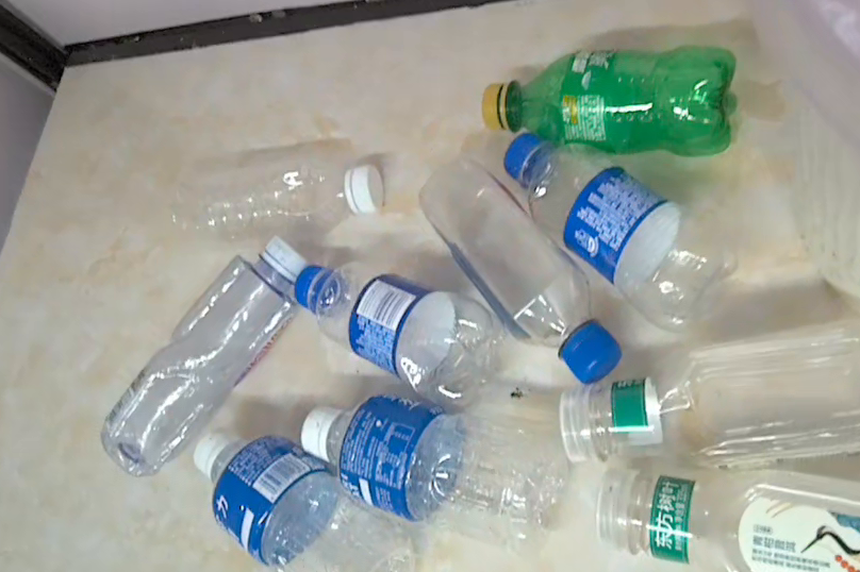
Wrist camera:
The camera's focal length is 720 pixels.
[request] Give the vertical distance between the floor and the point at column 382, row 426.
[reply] About 6.2 centimetres
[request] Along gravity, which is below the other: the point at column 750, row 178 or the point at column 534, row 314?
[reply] The point at column 750, row 178
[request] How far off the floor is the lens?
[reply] About 42.1 centimetres
